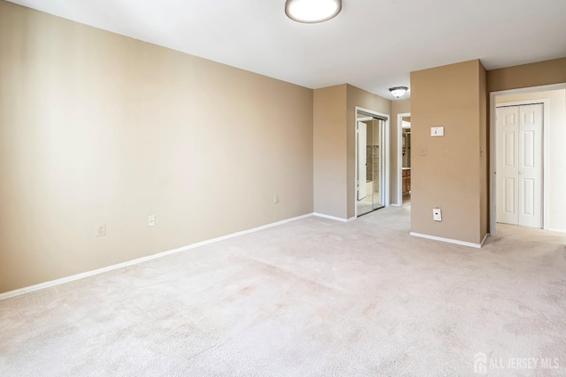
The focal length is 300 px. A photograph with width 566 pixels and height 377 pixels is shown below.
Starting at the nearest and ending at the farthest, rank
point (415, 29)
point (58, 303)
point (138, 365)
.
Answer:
point (138, 365), point (58, 303), point (415, 29)

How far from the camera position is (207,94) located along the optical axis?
3.93 m

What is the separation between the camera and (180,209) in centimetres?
372

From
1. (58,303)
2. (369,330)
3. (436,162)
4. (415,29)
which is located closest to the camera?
(369,330)

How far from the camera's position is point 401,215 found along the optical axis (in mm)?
5838

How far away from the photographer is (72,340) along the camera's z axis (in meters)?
1.93

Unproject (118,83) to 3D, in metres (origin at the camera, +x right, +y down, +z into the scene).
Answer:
(-1.69, -1.08, 3.11)

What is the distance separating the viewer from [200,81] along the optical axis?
12.6ft

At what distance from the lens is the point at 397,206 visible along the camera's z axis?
22.1 ft

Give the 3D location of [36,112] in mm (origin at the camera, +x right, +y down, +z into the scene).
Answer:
(-2141, -657, 2629)

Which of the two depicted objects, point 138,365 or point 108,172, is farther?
point 108,172

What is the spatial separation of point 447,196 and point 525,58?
1945mm

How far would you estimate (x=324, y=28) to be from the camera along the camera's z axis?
2937 millimetres

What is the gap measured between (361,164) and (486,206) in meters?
2.37

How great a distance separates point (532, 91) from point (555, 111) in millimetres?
841

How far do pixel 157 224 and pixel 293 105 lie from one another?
9.92 feet

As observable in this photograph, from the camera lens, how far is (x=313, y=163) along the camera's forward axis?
5.71 metres

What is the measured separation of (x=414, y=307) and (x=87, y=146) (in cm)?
324

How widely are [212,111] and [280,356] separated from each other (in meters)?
3.14

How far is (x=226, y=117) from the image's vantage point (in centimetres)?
418

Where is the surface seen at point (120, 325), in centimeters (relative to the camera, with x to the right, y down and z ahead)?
(-112, 95, 210)

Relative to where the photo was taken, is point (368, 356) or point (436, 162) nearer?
point (368, 356)
